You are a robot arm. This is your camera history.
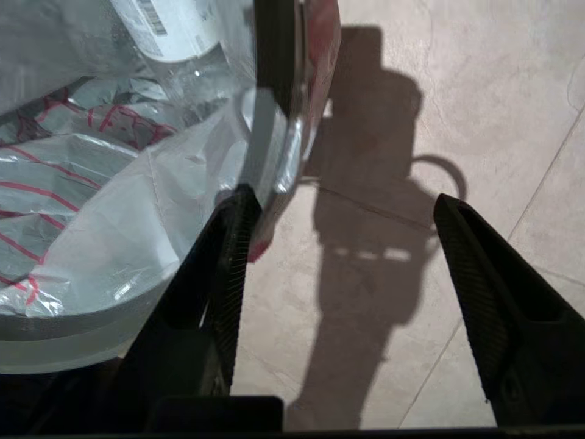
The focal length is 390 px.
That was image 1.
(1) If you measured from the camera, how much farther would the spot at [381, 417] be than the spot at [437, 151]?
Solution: 133mm
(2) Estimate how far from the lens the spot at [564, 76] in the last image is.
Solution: 340mm
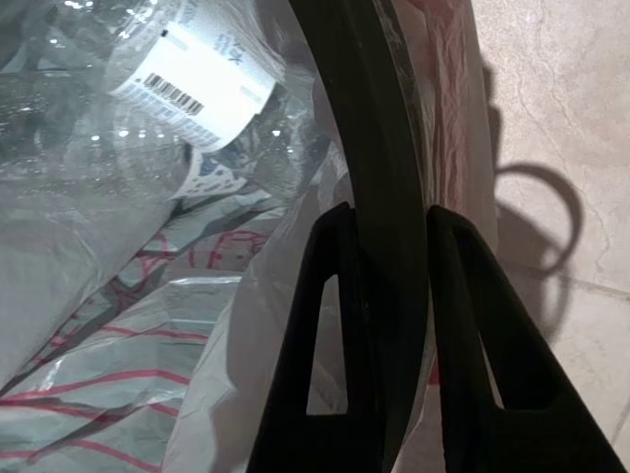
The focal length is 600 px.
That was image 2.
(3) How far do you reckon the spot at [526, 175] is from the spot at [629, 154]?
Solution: 68mm
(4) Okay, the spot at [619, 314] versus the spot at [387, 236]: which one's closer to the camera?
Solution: the spot at [387, 236]
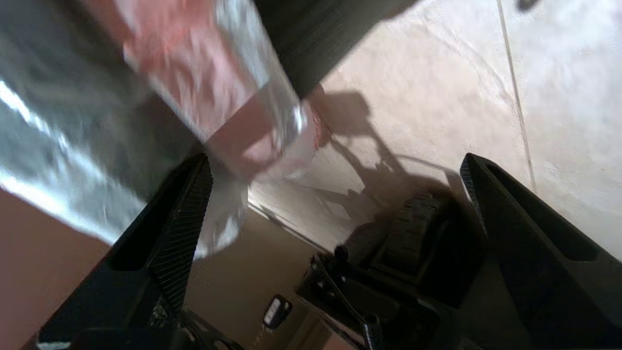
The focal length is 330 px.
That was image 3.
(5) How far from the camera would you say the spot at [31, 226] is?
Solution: 577mm
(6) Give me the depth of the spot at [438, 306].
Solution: 393mm
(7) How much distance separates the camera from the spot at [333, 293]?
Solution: 468mm
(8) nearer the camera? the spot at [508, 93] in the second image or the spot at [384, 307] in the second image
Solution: the spot at [384, 307] in the second image
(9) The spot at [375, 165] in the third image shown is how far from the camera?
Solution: 588mm
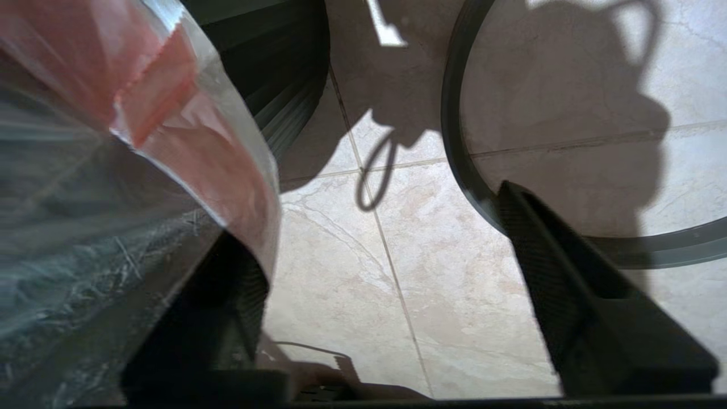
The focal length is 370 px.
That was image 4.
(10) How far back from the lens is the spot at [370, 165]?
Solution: 309mm
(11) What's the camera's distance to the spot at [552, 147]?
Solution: 260mm
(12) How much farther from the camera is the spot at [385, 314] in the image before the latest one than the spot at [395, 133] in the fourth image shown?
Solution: 117mm
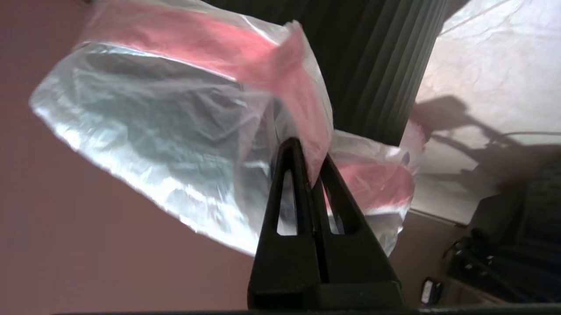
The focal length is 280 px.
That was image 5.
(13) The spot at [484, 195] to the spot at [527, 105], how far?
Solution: 426mm
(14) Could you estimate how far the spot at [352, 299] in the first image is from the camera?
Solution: 458mm
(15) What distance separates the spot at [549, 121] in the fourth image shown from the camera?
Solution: 252mm
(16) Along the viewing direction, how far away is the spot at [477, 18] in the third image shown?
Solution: 295mm
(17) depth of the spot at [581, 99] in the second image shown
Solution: 390mm
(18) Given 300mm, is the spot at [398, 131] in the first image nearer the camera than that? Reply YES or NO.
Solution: NO
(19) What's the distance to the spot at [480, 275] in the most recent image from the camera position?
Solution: 437mm
